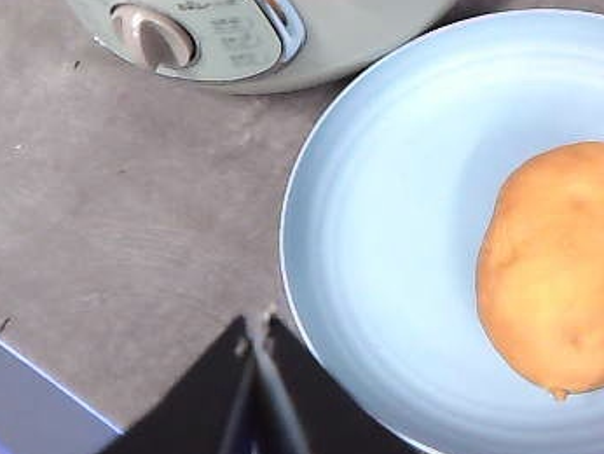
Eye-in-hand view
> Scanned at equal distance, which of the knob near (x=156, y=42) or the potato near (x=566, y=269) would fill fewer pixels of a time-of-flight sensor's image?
the knob
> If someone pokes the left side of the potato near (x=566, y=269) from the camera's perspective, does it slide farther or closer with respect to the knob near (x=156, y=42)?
farther
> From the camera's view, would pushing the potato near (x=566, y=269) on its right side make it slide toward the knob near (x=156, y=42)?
yes
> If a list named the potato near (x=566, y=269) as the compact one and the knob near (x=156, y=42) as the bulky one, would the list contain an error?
yes
